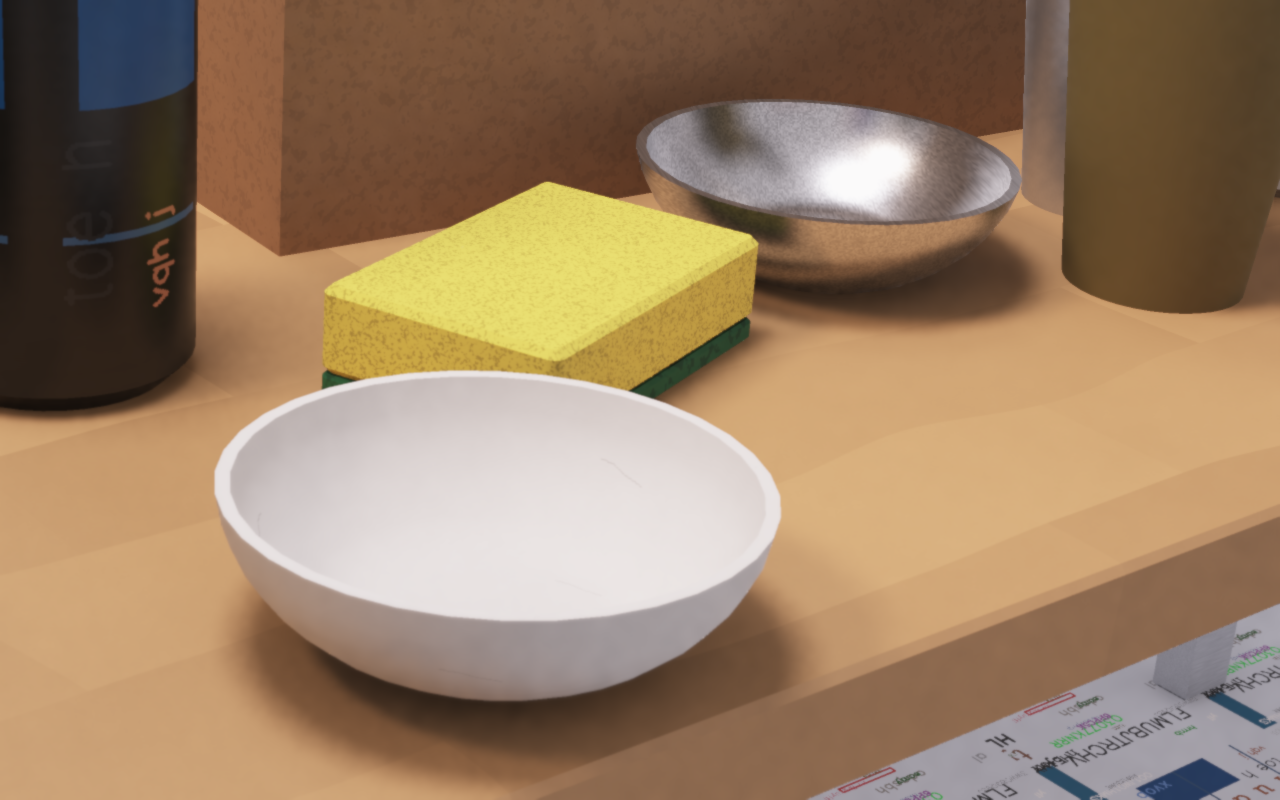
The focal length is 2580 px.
Question: checking depth order, the bowl near (x=830, y=183) or the sponge near (x=548, y=296) nearer the camera?
Answer: the sponge

Question: checking depth order, the spot at (x=658, y=420) or the spot at (x=857, y=123) nearer the camera?
Answer: the spot at (x=658, y=420)

Question: checking depth order, the spot at (x=372, y=303) or the spot at (x=655, y=617) nearer the camera?
Answer: the spot at (x=655, y=617)

